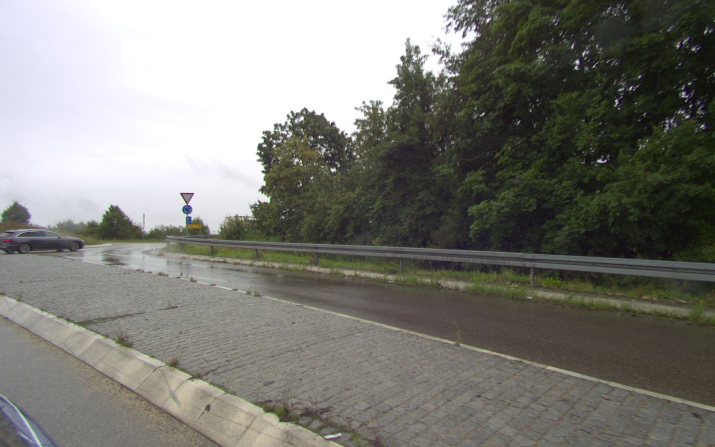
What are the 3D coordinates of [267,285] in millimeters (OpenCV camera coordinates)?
(-3651, 2446, 16940)

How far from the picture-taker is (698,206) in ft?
31.2

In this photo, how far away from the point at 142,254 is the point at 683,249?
2564 cm

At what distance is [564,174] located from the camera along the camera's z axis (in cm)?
1183

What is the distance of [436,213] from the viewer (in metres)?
16.8

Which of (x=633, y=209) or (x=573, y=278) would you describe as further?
(x=573, y=278)

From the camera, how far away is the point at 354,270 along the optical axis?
41.2 ft

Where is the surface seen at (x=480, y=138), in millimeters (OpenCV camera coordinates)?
(4802, -3246, 16206)

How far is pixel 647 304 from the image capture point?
7261 mm

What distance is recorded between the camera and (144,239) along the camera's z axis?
61518 mm

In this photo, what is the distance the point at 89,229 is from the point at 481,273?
221 ft

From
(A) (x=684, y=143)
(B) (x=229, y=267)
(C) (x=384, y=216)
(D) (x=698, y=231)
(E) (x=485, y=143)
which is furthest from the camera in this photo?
(C) (x=384, y=216)

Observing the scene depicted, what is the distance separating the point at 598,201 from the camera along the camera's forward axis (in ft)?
34.1

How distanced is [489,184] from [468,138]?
2.96 meters

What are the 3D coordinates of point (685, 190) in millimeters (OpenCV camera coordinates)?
(6994, -694, 8847)

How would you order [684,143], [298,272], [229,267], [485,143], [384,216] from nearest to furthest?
[684,143] → [298,272] → [485,143] → [229,267] → [384,216]

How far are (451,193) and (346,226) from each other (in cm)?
797

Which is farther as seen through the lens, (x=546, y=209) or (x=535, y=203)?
(x=546, y=209)

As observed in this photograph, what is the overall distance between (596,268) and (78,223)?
71578 mm

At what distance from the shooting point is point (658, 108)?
1036 centimetres

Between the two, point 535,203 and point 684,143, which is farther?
point 535,203

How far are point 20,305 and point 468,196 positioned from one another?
1281 cm

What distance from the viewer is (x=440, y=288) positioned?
10.0m
